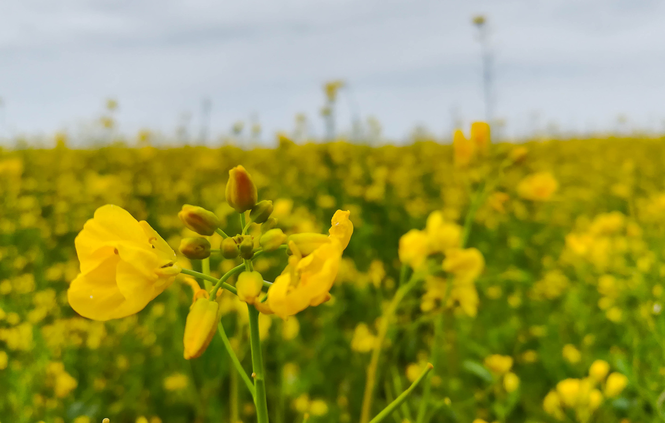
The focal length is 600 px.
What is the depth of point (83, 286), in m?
0.093
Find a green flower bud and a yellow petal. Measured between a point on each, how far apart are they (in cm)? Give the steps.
Green flower bud: at (241, 190), depth ~ 9.7 cm
Yellow petal: at (106, 234), depth ~ 9.5 cm
Offset across the image ~ 2.2 cm
Depth offset = 9.7 - 9.5 = 0.2 cm
Straight-line distance = sqrt(offset across the image**2 + depth offset**2) = sqrt(2.2**2 + 0.2**2) = 2.2 cm
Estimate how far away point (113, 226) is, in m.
0.096
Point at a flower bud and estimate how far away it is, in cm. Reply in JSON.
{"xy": [200, 326], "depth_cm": 9.1}
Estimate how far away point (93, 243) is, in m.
0.094
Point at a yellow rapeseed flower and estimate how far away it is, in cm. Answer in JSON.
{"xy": [119, 265], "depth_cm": 9.1}
